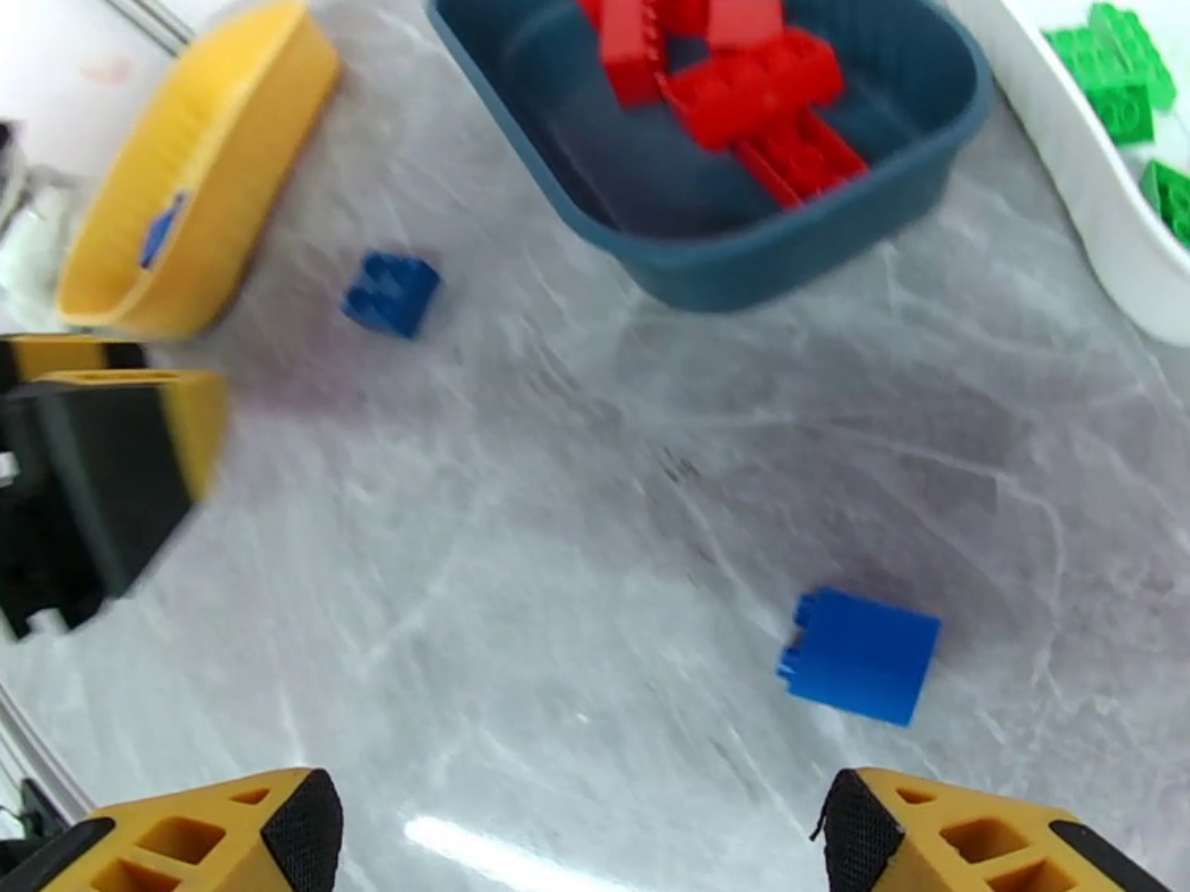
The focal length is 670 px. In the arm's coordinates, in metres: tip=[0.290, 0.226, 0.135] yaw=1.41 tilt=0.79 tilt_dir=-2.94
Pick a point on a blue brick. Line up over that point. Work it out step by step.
Blue brick: at (859, 659)
Going straight down, the gripper lands at: (714, 720)
Offset right in the image ≈ 0.047 m
Offset up in the image ≈ 0.019 m
Image right, in the arm's axes = (cos(yaw), sin(yaw)) = (cos(1.41), sin(1.41)) = (0.160, 0.987)
Image up, in the arm's axes = (-sin(yaw), cos(yaw)) = (-0.987, 0.160)
Move = offset right · image right + offset up · image up = 0.047 · (0.160, 0.987) + 0.019 · (-0.987, 0.160) = (-0.011, 0.049) m
Goal = tip + move = (0.290, 0.226) + (-0.011, 0.049) = (0.279, 0.275) m
Distance to move = √((-0.011)² + 0.049²) = 0.050 m
Lined up before moving (within 0.02 m)? 0.050 ≥ 0.02, so no
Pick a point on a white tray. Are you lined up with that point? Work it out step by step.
White tray: at (1096, 185)
Going straight down, the gripper lands at: (714, 720)
Offset right in the image ≈ 0.158 m
Offset up in the image ≈ 0.157 m
Image right, in the arm's axes = (cos(yaw), sin(yaw)) = (cos(1.41), sin(1.41)) = (0.160, 0.987)
Image up, in the arm's axes = (-sin(yaw), cos(yaw)) = (-0.987, 0.160)
Move = offset right · image right + offset up · image up = 0.158 · (0.160, 0.987) + 0.157 · (-0.987, 0.160) = (-0.130, 0.181) m
Goal = tip + move = (0.290, 0.226) + (-0.130, 0.181) = (0.160, 0.407) m
Distance to move = √((-0.130)² + 0.181²) = 0.223 m
Lined up (within 0.02 m)? 0.223 ≥ 0.02, so no
